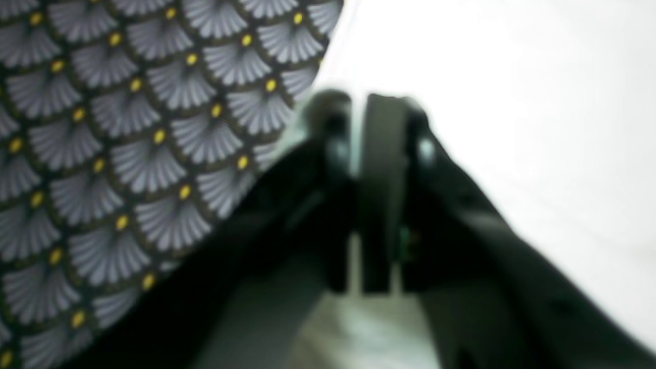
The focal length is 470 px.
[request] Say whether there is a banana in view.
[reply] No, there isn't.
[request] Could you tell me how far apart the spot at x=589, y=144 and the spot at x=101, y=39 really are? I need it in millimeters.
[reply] Approximately 239 millimetres.
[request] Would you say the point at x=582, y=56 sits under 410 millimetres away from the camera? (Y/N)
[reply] Y.
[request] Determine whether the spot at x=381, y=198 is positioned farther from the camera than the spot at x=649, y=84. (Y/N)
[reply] N.
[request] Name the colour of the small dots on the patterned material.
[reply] Yellow.
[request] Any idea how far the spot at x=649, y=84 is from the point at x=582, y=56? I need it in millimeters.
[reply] Approximately 37 millimetres.
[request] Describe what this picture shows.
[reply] A blurry, dark gripper reaches in from the bottom over a bright white surface, beside a dark material with a repeating fan-shaped pattern.
